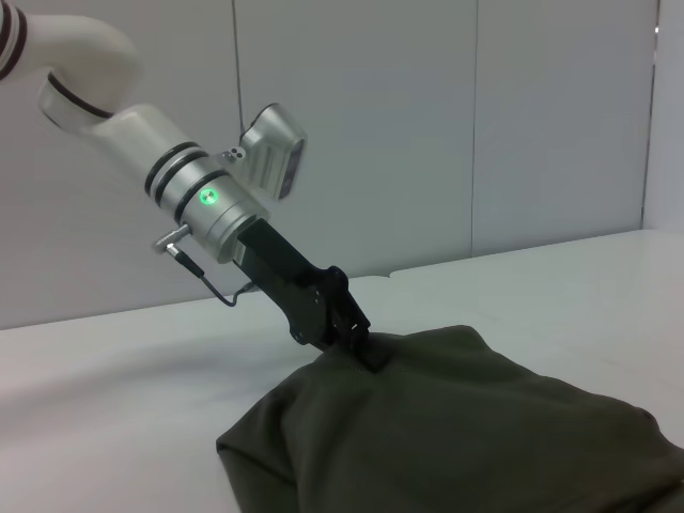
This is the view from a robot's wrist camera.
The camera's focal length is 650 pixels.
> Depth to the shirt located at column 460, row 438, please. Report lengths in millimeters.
Looks like 474mm.
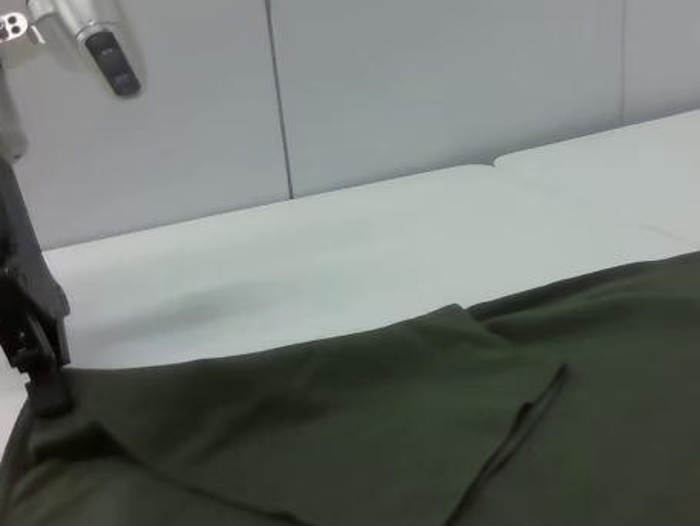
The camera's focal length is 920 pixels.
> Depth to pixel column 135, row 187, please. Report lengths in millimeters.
Looks like 891mm.
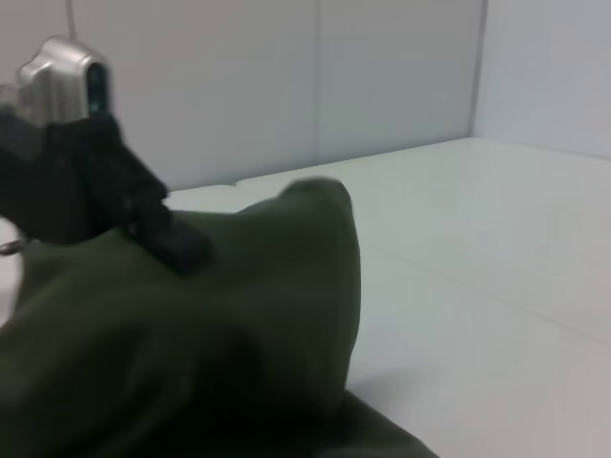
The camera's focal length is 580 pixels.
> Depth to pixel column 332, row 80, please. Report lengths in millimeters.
Looks like 1054mm.
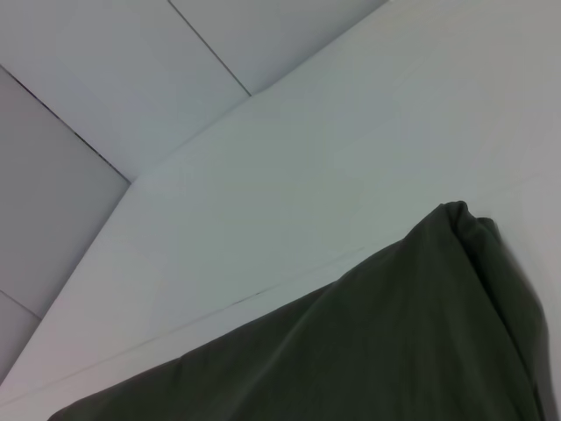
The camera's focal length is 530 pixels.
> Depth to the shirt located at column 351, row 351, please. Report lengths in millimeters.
Looks like 325mm.
